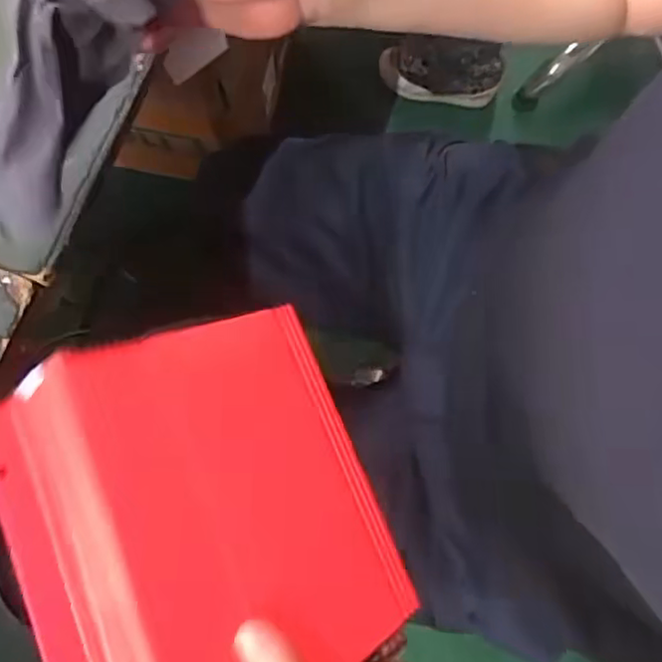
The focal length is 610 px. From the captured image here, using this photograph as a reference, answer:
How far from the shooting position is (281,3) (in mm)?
272

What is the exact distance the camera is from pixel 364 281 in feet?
1.92

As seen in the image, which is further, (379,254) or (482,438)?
(379,254)

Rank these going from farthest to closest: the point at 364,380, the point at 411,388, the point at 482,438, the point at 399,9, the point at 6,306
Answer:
1. the point at 364,380
2. the point at 411,388
3. the point at 482,438
4. the point at 6,306
5. the point at 399,9

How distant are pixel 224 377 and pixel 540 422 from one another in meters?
0.16

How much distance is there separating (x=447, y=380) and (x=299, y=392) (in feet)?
0.41

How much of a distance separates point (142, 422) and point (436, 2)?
25.2cm

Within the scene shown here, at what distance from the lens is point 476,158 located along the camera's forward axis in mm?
509

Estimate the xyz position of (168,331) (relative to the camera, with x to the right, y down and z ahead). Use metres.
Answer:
(-0.077, 0.000, 0.285)

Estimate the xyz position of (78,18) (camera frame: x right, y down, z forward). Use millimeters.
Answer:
(-104, -129, 235)

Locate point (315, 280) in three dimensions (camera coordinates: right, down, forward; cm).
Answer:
(-1.6, -5.2, 60.9)

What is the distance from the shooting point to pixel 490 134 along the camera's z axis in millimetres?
1066

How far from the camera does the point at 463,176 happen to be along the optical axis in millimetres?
493

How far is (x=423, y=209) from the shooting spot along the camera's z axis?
0.50 meters

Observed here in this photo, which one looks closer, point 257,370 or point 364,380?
point 257,370

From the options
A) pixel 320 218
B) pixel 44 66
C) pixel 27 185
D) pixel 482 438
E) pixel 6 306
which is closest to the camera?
pixel 44 66

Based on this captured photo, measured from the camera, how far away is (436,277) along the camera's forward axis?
456 mm

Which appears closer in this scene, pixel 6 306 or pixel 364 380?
pixel 6 306

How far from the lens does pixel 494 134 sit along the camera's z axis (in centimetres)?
106.6

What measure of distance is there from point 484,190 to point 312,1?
9.35 inches

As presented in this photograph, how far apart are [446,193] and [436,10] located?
195 mm

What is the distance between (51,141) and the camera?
26.1 centimetres

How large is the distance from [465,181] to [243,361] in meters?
0.27
